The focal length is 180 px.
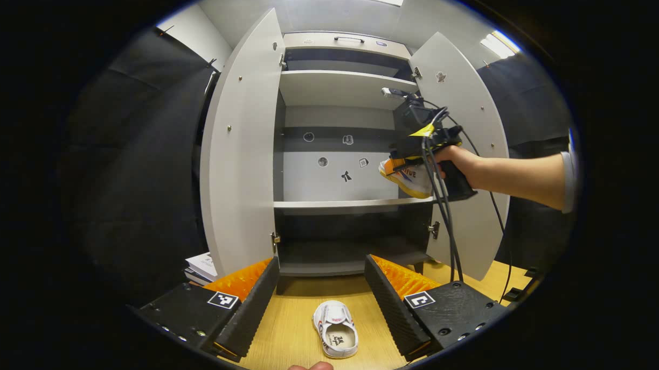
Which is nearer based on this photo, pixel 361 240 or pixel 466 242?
pixel 466 242

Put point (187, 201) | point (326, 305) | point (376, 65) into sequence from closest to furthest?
point (326, 305) < point (376, 65) < point (187, 201)

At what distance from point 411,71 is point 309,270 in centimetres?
78.2

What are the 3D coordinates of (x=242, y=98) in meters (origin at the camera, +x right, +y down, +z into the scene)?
(-0.133, -0.151, 0.207)

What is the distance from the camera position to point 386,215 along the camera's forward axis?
0.633m

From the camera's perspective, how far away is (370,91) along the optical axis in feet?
1.702

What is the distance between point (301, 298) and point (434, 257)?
38.7 cm

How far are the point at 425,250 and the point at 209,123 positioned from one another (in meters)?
0.585

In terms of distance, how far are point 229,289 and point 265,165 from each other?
30.8 centimetres

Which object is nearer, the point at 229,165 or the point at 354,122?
the point at 229,165

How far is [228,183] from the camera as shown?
7.65 inches

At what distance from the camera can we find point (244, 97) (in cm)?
21.5

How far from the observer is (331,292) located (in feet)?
1.332

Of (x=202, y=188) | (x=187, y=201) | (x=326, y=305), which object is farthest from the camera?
(x=187, y=201)

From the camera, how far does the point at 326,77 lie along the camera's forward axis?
1.438ft

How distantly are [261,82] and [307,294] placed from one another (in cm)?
61.3

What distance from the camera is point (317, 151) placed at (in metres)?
0.653

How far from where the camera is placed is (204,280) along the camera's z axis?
13.21 inches

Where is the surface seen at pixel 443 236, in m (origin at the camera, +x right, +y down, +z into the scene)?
(0.293, 0.150, 0.352)

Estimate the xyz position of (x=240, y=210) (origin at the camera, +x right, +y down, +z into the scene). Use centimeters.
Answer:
(-13.0, 4.3, 22.6)

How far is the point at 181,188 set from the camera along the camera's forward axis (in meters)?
0.611

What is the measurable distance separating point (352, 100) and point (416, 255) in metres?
0.652

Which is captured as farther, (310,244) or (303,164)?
(303,164)
